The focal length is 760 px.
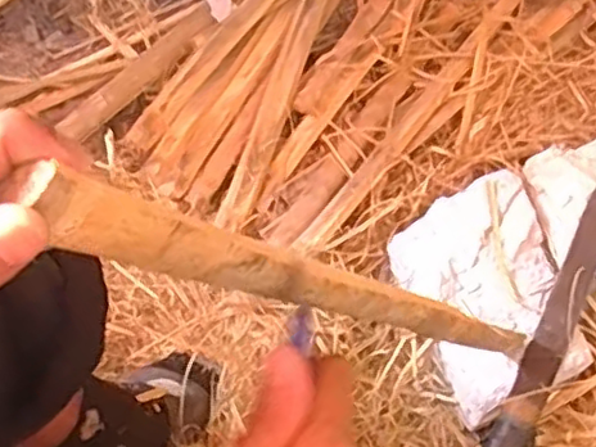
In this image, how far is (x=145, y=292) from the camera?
76.4cm

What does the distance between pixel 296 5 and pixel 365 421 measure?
0.487 m

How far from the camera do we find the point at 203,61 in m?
0.857

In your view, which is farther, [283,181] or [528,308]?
[283,181]

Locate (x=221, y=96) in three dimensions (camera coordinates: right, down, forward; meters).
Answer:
(-0.085, -0.141, 0.850)

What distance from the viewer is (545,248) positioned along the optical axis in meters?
0.704

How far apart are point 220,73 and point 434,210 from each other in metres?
0.299

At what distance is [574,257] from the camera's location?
2.176ft

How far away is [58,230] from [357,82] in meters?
0.671

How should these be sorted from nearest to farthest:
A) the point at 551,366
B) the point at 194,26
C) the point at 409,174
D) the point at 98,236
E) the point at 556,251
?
the point at 98,236 < the point at 551,366 < the point at 556,251 < the point at 409,174 < the point at 194,26

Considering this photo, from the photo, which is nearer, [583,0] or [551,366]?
[551,366]

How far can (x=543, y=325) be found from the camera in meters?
0.644

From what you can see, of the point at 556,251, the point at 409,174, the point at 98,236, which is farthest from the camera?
the point at 409,174

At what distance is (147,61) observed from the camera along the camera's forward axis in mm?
868

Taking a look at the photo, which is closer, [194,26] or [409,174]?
[409,174]

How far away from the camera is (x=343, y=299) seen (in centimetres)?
34.6

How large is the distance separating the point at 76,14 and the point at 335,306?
70.7cm

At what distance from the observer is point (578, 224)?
68.4 cm

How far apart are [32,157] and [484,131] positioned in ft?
2.247

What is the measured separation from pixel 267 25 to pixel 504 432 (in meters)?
0.523

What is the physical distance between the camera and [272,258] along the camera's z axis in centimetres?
28.7

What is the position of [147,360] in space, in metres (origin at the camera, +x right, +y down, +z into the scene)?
(-0.147, 0.133, 0.746)

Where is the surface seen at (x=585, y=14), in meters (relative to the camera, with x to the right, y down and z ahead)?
(0.344, -0.250, 0.891)
